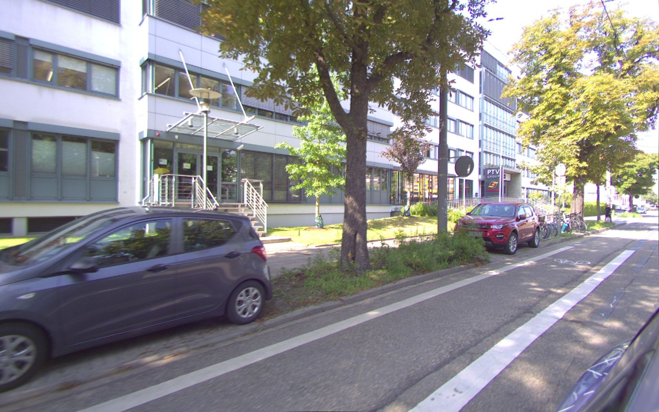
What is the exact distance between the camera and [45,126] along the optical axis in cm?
1292

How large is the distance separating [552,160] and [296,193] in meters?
13.7

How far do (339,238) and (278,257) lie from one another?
2.60 metres

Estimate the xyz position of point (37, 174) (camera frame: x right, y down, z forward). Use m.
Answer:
(-10.88, -0.99, 12.90)

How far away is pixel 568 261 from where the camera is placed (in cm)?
925

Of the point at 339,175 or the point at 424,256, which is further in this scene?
the point at 339,175

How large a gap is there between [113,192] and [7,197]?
3.36 m

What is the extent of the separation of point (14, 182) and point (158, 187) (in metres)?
4.73

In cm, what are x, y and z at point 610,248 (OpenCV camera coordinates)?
(998, 156, 1191)

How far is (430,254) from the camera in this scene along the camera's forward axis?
26.6 feet

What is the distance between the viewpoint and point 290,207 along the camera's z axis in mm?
18778

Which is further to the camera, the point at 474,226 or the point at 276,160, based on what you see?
the point at 276,160

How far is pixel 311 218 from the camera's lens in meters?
19.9

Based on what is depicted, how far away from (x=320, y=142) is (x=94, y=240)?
13.4 metres

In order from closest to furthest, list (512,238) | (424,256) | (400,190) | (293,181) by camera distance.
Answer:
(424,256) → (512,238) → (293,181) → (400,190)

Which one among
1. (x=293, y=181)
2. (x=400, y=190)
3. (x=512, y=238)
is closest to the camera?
(x=512, y=238)

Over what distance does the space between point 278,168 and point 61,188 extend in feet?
31.1

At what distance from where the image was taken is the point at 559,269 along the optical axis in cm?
811

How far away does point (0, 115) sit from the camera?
12.1 m

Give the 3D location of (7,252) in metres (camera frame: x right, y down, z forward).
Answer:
(-3.44, 0.52, 3.69)

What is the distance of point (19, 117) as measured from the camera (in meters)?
12.5

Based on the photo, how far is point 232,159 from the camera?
1952cm
